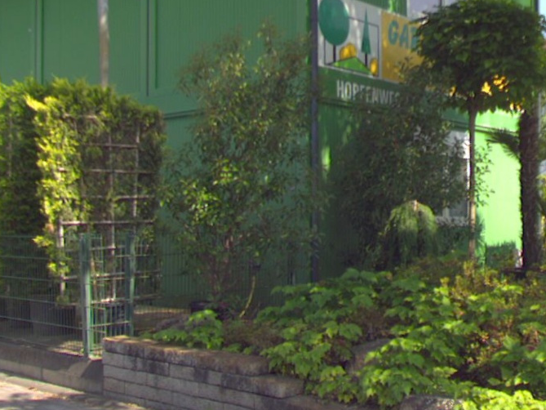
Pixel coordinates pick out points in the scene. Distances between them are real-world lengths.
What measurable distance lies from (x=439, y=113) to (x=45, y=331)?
4.92m

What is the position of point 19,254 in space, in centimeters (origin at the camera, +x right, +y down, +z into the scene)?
(-259, 49, 844)

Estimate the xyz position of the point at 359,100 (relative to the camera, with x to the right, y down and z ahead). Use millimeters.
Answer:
(1090, -1278, 10132)

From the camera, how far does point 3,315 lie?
830cm

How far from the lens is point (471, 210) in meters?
10.1

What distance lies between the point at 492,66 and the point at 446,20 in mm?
768

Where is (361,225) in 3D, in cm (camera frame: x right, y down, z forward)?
(106, 24, 965)

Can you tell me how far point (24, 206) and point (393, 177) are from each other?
13.2 feet

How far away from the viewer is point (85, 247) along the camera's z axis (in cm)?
725

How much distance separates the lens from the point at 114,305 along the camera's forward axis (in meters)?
7.76

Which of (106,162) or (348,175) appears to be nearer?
(106,162)

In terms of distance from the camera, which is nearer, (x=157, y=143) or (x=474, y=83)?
(x=157, y=143)

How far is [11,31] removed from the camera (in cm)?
1427

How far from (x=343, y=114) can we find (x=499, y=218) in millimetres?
4194

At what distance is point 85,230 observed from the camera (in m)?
7.82

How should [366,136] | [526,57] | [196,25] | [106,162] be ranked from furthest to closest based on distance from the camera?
[196,25] → [526,57] → [366,136] → [106,162]

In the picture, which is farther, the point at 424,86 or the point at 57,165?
the point at 424,86

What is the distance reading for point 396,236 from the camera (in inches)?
350

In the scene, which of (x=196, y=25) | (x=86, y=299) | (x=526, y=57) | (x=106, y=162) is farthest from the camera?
(x=196, y=25)

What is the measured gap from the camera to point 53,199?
7612 mm

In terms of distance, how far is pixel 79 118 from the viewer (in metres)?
7.76

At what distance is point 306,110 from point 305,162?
0.62 metres

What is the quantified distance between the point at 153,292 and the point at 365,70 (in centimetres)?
400
